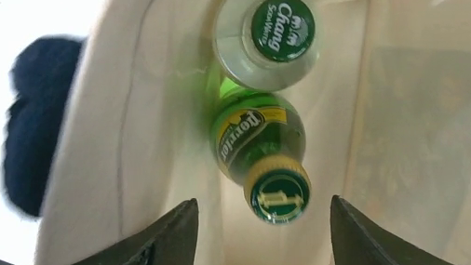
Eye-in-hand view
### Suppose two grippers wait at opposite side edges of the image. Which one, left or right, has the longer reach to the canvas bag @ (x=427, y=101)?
left

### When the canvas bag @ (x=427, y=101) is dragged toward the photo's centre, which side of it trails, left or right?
right

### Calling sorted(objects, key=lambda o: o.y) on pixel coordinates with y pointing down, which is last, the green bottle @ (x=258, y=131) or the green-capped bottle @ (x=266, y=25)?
the green bottle

